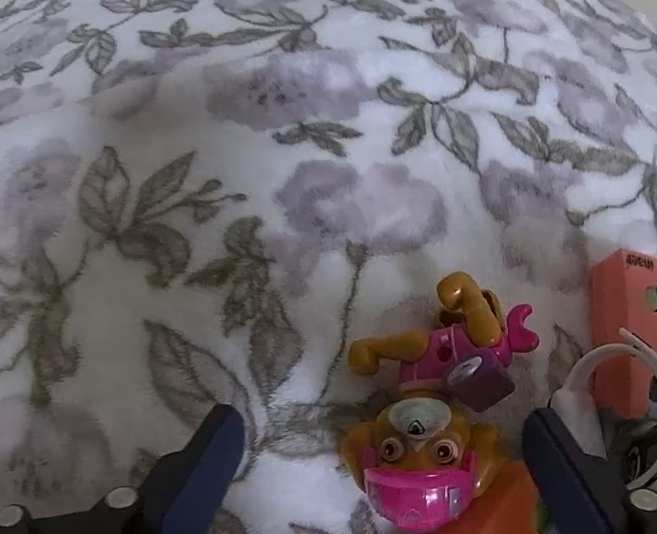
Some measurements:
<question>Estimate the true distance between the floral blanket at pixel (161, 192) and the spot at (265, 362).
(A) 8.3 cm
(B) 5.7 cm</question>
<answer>(A)</answer>
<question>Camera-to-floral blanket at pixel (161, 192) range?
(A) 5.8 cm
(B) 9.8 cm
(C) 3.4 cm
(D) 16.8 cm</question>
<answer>(D)</answer>
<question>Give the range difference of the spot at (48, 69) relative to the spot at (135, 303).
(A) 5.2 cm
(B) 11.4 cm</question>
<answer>(A)</answer>
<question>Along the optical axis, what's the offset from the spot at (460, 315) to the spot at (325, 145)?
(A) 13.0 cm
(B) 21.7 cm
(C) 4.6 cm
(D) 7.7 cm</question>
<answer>(C)</answer>
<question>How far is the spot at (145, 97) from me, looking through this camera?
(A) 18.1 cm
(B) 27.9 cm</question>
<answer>(A)</answer>
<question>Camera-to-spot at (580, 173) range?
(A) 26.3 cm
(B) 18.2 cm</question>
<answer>(B)</answer>
